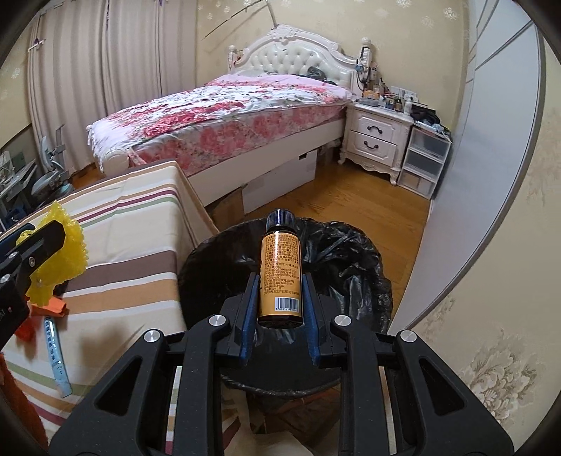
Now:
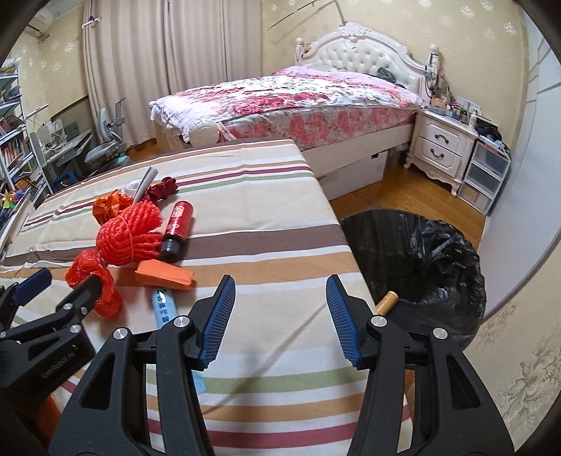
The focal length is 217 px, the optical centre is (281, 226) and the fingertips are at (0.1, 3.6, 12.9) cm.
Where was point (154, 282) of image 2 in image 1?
[44, 311]
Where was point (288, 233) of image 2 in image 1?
[128, 264]
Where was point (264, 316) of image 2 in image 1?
[99, 338]
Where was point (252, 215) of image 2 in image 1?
[109, 248]
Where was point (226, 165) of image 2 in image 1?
[109, 198]
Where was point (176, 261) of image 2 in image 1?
[60, 293]
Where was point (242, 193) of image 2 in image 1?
[108, 228]
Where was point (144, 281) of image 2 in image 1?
[38, 311]
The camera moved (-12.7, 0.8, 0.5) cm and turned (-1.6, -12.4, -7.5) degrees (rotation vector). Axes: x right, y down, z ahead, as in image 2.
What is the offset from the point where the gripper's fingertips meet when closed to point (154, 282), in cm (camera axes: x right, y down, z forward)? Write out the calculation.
Same point in image 1: (44, 311)
Lens distortion: too large to triangulate
Estimated depth ~ 15.3 cm
Right of the camera ~ -10.5 cm
Down from the camera ~ 4.6 cm
Offset = (right, down, depth) - fingertips = (-10.5, 4.6, 15.3) - (0.1, 3.6, 12.9) = (-10.6, 1.0, 2.4) cm
Between the fingers? no
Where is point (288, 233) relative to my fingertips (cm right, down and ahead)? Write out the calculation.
Same point in image 1: (128, 264)
Lens distortion: too large to triangulate
Estimated depth ~ 21.0 cm
Right of the camera = (x - centre x) * depth / focal length = (288 - 281) * 21.0 / 217 = 0.7 cm
Down from the camera = (y - centre y) * depth / focal length = (233 - 226) * 21.0 / 217 = 0.7 cm
Offset = (right, down, depth) - fingertips = (0.7, 0.7, 21.0) - (0.1, 3.6, 12.9) = (0.6, -2.9, 8.1) cm
Between the fingers? no
